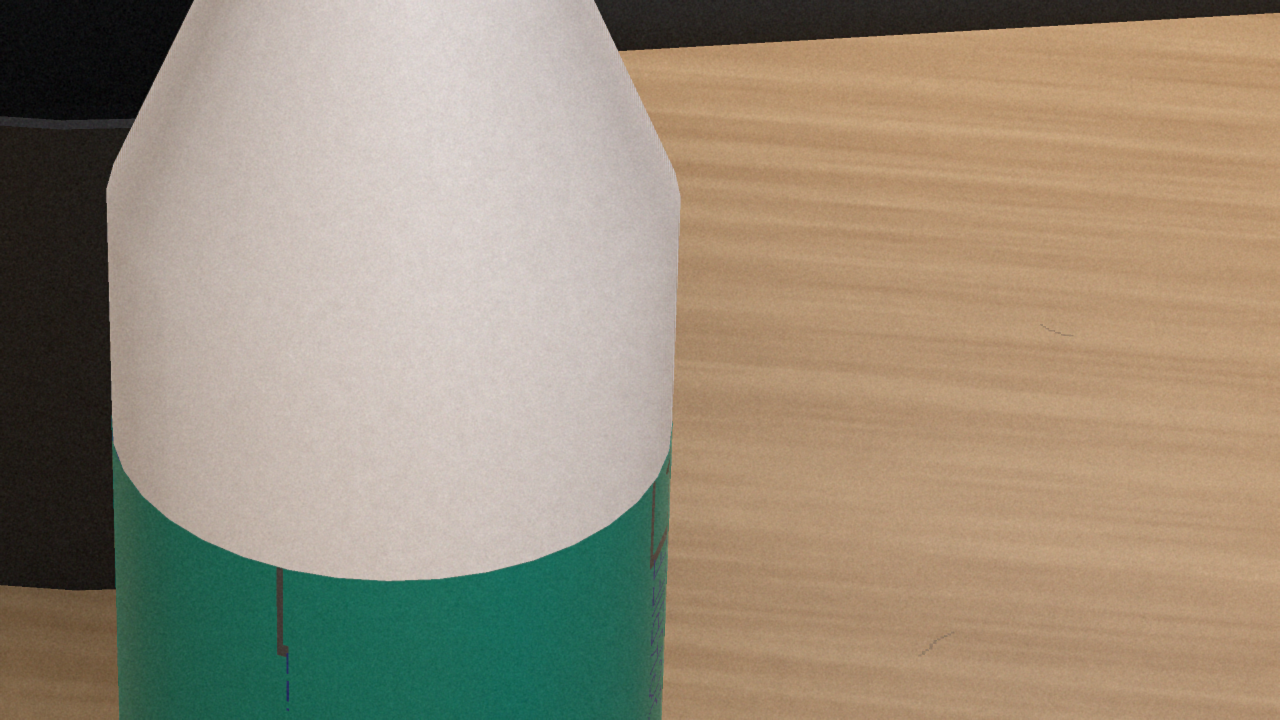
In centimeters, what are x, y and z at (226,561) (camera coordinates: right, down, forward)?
(-5.4, 2.6, 75.3)

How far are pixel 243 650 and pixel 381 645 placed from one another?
2.0cm

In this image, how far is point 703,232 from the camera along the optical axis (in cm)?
111.0

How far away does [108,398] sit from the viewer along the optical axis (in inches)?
38.60

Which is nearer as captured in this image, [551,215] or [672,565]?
[551,215]

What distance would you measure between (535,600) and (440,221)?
0.059m

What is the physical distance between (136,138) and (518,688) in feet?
0.291

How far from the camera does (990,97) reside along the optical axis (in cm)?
115.7

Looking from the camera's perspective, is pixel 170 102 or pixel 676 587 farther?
pixel 676 587

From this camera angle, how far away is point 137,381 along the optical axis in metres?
0.753

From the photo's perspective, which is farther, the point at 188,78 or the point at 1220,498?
the point at 1220,498

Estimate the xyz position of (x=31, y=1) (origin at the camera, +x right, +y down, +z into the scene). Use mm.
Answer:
(-119, -70, 1121)

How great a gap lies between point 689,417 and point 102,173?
0.146 metres

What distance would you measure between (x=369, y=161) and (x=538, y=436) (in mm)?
44

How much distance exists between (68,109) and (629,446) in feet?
1.308

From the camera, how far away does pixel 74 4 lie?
1124mm

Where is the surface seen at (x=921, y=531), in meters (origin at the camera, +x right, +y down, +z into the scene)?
(0.050, 0.031, 1.026)

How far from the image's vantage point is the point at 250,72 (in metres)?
0.728

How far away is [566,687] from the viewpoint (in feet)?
2.517

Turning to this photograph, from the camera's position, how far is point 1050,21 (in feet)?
3.260

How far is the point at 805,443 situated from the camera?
1049 mm
